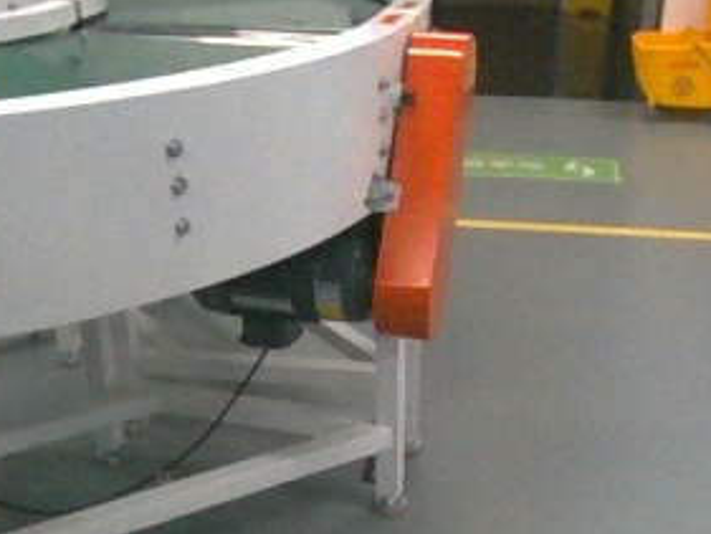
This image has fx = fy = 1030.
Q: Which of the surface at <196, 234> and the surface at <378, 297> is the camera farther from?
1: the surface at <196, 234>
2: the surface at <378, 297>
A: 2
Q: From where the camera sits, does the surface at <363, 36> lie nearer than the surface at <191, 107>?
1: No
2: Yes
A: 1
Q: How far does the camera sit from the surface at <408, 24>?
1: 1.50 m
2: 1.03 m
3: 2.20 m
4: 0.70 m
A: 1
